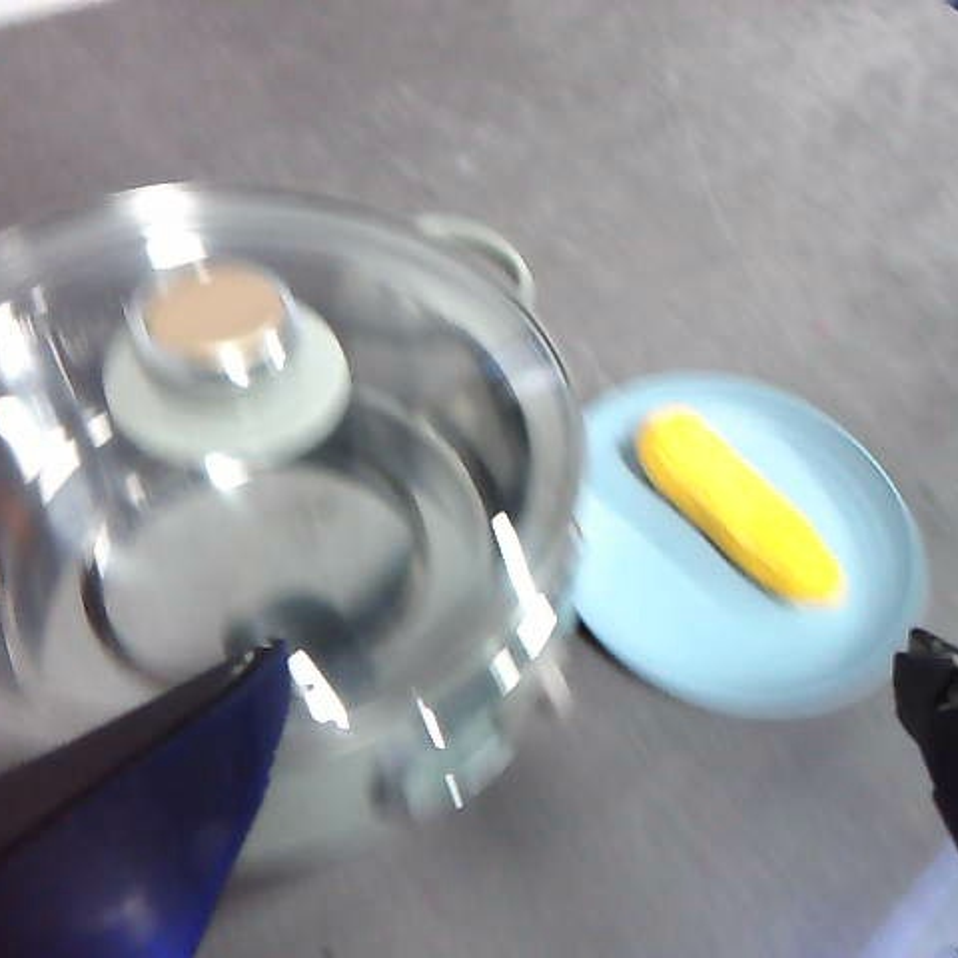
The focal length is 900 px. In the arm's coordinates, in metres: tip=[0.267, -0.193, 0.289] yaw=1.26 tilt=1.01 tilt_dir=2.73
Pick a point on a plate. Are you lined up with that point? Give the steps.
Plate: pixel (629, 567)
Going straight down, the gripper lands: below the picture
Error right in the picture: about 0.060 m
Error up in the picture: about 0.184 m
Picture right, in the arm's axes = (cos(yaw), sin(yaw)) = (cos(1.26), sin(1.26)) = (0.306, 0.952)
Picture up, in the arm's axes = (-sin(yaw), cos(yaw)) = (-0.952, 0.306)
Move = error right * picture right + error up * picture up = 0.060 * (0.306, 0.952) + 0.184 * (-0.952, 0.306) = (-0.157, 0.113) m
Target = tip + move = (0.267, -0.193) + (-0.157, 0.113) = (0.110, -0.080) m
Length of the move = sqrt((-0.157)^2 + 0.113^2) = 0.193 m
Lined up (within 0.02 m)? 0.193 >= 0.02, so no
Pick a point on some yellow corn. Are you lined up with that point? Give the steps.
Yellow corn: pixel (767, 537)
Going straight down, the gripper lands: below the picture
Error right in the picture: about 0.128 m
Error up in the picture: about 0.194 m
Picture right, in the arm's axes = (cos(yaw), sin(yaw)) = (cos(1.26), sin(1.26)) = (0.306, 0.952)
Picture up, in the arm's axes = (-sin(yaw), cos(yaw)) = (-0.952, 0.306)
Move = error right * picture right + error up * picture up = 0.128 * (0.306, 0.952) + 0.194 * (-0.952, 0.306) = (-0.146, 0.181) m
Target = tip + move = (0.267, -0.193) + (-0.146, 0.181) = (0.121, -0.012) m
Length of the move = sqrt((-0.146)^2 + 0.181^2) = 0.233 m
Lined up (within 0.02 m)? 0.233 >= 0.02, so no
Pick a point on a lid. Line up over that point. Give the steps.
Lid: pixel (252, 418)
Going straight down, the gripper lands: below the picture
Error right in the picture: about -0.091 m
Error up in the picture: about 0.128 m
Picture right, in the arm's axes = (cos(yaw), sin(yaw)) = (cos(1.26), sin(1.26)) = (0.306, 0.952)
Picture up, in the arm's axes = (-sin(yaw), cos(yaw)) = (-0.952, 0.306)
Move = error right * picture right + error up * picture up = -0.091 * (0.306, 0.952) + 0.128 * (-0.952, 0.306) = (-0.150, -0.047) m
Target = tip + move = (0.267, -0.193) + (-0.150, -0.047) = (0.117, -0.240) m
Length of the move = sqrt((-0.150)^2 + (-0.047)^2) = 0.157 m
Lined up before moving (within 0.02 m)? 0.157 >= 0.02, so no
